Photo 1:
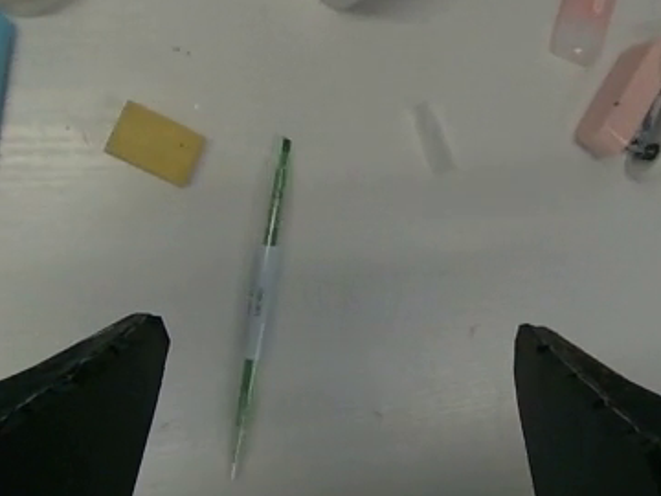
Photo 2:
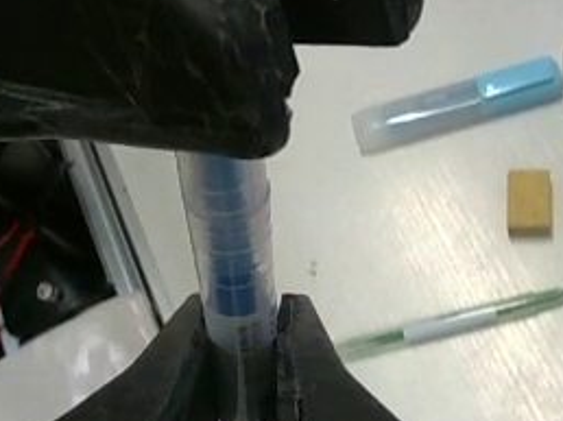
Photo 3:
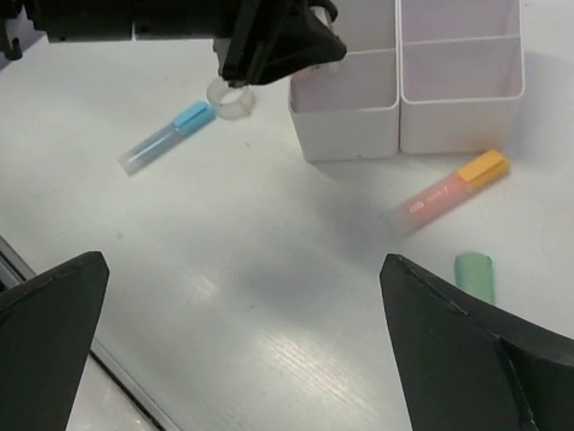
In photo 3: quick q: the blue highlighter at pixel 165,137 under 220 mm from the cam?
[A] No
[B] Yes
[A] No

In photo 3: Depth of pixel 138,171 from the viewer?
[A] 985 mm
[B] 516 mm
[B] 516 mm

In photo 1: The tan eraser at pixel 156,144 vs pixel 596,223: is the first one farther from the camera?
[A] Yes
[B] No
[B] No

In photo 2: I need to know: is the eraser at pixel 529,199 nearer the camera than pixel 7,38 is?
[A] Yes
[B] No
[B] No

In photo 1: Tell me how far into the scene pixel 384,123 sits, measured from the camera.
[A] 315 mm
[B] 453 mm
[A] 315 mm

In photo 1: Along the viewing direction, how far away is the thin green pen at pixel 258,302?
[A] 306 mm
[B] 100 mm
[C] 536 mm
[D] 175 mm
[A] 306 mm

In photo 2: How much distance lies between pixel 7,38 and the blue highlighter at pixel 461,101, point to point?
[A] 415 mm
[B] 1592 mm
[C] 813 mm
[A] 415 mm

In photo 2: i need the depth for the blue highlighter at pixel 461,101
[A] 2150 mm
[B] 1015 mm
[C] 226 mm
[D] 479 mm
[D] 479 mm

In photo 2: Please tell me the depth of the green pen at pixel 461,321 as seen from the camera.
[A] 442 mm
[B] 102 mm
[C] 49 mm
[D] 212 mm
[A] 442 mm

